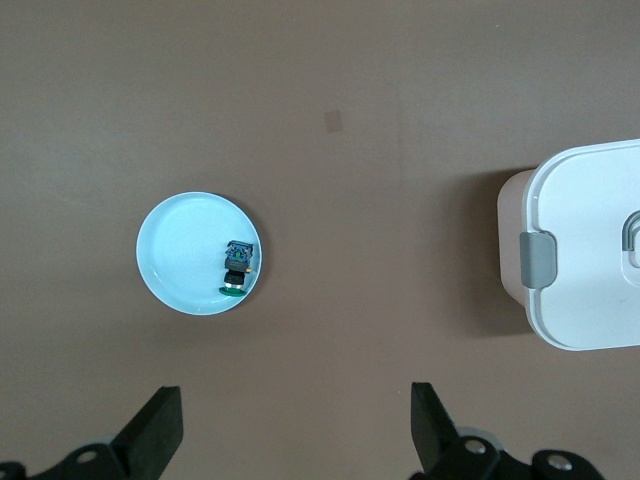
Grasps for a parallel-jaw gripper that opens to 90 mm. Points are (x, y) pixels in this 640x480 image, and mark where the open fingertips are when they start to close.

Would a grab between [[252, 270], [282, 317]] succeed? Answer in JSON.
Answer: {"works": false, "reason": "finger_hits_object"}

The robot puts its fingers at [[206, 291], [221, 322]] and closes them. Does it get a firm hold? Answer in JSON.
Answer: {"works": true}

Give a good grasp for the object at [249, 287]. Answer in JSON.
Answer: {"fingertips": [[216, 281], [234, 312]]}

